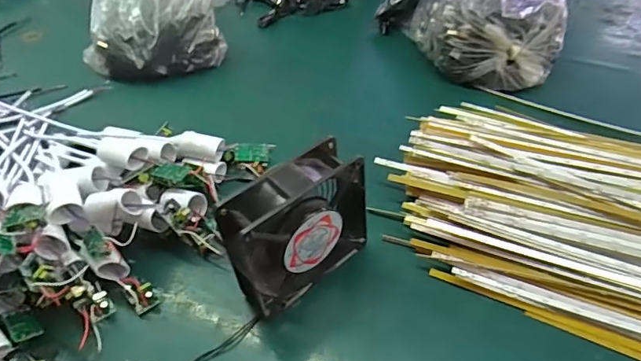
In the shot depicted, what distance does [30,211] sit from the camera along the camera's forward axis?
406 mm

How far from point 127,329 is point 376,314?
8.64 inches

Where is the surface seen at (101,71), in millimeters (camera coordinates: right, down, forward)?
(-333, -167, 701)

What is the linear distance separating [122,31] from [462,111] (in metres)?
0.496

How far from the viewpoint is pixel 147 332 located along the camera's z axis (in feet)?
1.336

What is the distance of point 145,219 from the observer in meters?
0.439

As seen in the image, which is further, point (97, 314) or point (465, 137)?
point (465, 137)

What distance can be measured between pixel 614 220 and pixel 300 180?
0.907 ft

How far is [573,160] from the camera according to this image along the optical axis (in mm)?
434

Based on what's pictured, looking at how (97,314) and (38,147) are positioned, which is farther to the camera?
(38,147)

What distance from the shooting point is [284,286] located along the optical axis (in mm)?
393

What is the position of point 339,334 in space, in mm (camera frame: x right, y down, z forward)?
(18, 142, 429)

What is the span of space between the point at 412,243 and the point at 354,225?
0.059 m

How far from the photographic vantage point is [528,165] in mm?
440

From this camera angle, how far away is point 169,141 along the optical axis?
1.667 feet

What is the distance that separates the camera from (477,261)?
407 mm

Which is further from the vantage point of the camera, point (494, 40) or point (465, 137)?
point (494, 40)

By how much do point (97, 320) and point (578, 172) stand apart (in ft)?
1.500

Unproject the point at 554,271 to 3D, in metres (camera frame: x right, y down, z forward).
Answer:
(0.202, 0.078, 0.393)

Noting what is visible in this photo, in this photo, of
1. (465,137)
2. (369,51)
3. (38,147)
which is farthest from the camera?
(369,51)

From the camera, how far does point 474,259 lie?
408 mm

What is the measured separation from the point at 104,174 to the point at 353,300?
282mm

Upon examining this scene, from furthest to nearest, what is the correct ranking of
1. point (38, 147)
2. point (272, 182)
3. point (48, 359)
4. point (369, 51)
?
point (369, 51), point (38, 147), point (48, 359), point (272, 182)
